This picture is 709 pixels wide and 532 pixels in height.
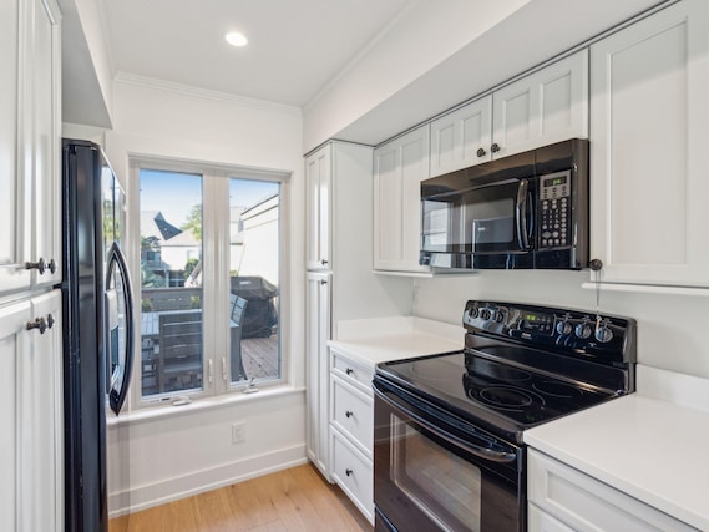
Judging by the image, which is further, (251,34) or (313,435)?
(313,435)

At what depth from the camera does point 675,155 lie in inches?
44.1

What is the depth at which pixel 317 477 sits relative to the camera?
250 centimetres

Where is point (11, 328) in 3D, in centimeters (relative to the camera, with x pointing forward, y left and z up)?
(76, 70, -13)

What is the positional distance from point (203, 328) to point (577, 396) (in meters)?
2.14

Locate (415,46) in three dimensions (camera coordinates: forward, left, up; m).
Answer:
(1.55, -0.25, 0.90)

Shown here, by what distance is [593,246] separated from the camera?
130 centimetres

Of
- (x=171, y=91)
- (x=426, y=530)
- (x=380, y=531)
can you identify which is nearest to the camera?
(x=426, y=530)

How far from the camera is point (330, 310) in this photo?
7.79ft

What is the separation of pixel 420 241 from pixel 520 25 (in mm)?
1057

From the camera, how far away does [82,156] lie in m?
1.23

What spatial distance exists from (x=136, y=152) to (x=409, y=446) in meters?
2.14

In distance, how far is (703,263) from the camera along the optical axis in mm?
1052

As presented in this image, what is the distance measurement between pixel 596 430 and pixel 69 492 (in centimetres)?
165

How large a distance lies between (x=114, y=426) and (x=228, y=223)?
135 cm

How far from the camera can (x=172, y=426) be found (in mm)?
2299

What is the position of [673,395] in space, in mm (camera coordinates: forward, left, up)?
(1316, -1095, -445)

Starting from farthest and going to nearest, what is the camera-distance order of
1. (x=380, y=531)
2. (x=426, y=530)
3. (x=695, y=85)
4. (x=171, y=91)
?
(x=171, y=91) → (x=380, y=531) → (x=426, y=530) → (x=695, y=85)

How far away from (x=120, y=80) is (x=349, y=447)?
8.08 feet

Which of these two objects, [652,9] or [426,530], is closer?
[652,9]

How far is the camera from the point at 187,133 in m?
2.33

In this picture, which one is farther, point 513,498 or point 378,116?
point 378,116

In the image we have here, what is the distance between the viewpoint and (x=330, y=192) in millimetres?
2338
